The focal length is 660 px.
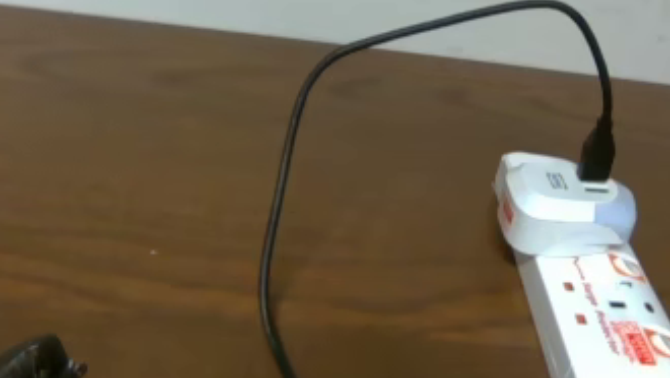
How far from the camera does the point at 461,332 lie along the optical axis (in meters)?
0.327

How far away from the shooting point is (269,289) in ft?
1.112

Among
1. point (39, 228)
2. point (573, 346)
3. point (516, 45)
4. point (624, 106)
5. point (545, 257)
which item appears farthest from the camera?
point (516, 45)

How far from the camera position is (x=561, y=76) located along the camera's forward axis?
595 millimetres

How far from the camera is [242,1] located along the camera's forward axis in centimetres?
59.7

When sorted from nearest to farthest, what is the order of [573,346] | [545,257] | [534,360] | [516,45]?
1. [573,346]
2. [534,360]
3. [545,257]
4. [516,45]

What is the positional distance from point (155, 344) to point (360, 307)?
9.8cm

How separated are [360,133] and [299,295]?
0.563ft

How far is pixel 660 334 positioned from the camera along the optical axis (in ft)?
0.965

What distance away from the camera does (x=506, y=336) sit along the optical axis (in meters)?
0.326

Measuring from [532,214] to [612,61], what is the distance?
35.5cm

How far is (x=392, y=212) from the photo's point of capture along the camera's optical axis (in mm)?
404

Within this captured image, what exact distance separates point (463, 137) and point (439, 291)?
0.172 metres

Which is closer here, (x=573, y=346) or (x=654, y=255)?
(x=573, y=346)

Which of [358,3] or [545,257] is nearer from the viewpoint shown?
[545,257]

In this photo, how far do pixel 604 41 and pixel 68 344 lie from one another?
0.522 meters

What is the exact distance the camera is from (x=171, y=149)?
441mm

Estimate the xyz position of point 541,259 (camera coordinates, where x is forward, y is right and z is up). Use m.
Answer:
(0.339, 0.109, -0.037)

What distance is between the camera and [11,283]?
13.14 inches

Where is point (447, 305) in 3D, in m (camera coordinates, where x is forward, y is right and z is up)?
(0.341, 0.059, -0.060)

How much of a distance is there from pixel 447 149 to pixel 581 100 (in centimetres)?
16.9

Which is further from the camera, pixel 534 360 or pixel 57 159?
pixel 57 159

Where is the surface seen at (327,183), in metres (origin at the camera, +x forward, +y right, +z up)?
(0.424, -0.003, 0.004)
